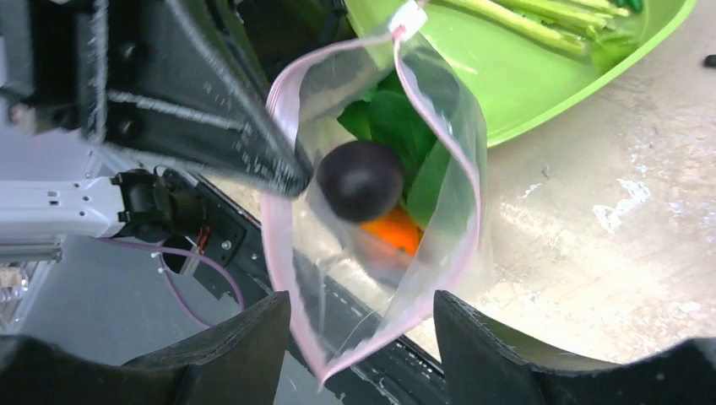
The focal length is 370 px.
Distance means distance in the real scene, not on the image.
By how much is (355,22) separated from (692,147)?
1.250 feet

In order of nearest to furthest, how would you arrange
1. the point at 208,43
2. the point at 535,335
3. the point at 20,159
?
the point at 208,43
the point at 535,335
the point at 20,159

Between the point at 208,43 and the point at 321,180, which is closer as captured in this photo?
the point at 208,43

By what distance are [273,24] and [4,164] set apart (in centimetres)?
56.6

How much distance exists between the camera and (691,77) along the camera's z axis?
373mm

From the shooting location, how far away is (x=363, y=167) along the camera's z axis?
17.2 centimetres

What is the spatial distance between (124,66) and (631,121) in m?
0.456

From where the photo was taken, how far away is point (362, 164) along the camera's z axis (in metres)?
0.172

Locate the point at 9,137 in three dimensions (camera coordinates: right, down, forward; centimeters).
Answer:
(-57.1, -11.1, 58.3)

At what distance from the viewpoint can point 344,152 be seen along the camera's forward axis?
17.7 cm

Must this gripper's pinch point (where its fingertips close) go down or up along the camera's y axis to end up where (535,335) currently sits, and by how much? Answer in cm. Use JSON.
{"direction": "down", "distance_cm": 10.8}

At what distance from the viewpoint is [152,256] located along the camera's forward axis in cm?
61.9

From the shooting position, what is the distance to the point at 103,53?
0.415 feet

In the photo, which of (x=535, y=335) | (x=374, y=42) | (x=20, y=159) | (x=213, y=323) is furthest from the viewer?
(x=20, y=159)

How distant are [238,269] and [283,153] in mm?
447

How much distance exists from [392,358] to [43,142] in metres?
0.681

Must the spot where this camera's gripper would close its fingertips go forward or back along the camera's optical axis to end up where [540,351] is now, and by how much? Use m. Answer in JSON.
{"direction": "back", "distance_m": 0.063}

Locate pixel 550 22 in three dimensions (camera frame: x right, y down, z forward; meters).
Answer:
(0.209, -0.207, 0.406)

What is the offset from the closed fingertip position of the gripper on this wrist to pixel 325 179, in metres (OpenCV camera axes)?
(-0.016, -0.049, 0.031)

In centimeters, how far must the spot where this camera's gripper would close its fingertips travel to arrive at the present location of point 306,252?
4.7

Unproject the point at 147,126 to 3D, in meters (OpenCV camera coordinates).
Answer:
(-0.090, -0.033, 0.150)

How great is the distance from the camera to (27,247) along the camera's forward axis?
0.671m

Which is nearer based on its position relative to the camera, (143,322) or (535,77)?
(535,77)

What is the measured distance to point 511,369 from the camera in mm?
66

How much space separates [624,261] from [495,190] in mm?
151

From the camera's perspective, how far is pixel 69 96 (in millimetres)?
134

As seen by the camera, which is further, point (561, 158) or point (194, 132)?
point (561, 158)
